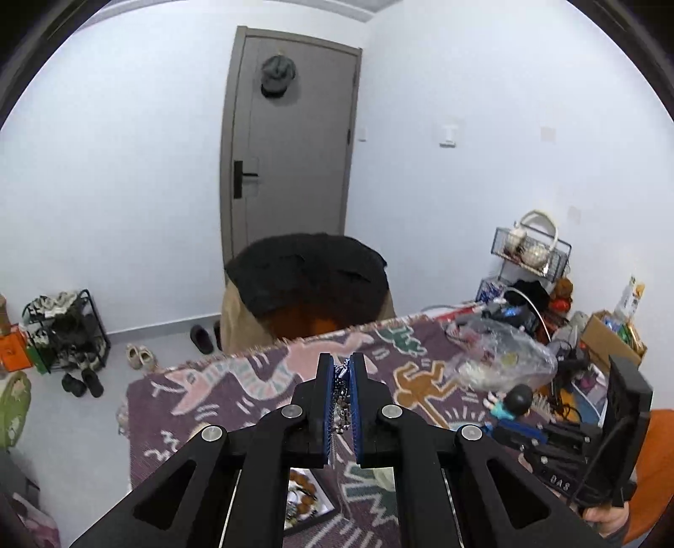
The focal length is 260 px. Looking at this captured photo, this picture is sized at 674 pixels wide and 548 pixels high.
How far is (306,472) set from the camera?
1.000 ft

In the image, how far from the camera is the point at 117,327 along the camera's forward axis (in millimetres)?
1337

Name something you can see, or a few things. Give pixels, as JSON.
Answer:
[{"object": "thin silver metal chain", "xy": [340, 401]}]

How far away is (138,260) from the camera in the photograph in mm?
1266

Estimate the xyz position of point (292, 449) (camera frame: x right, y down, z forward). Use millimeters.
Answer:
(-13, 45, 64)

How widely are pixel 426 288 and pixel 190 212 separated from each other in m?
1.435

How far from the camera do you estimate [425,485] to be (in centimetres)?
4.6

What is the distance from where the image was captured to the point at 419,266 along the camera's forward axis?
1.315m

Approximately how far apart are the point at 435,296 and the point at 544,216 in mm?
691

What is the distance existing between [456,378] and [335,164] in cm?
161.0

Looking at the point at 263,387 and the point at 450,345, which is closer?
the point at 263,387

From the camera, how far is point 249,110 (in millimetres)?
1194

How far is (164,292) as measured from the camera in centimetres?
145.6

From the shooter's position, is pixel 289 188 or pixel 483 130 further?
pixel 289 188

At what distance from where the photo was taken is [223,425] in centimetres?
37.4

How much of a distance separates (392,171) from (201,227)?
3.927ft

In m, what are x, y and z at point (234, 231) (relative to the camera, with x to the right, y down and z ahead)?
(-0.673, -0.396, 1.530)

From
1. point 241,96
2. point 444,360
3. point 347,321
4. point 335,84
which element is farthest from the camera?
point 335,84
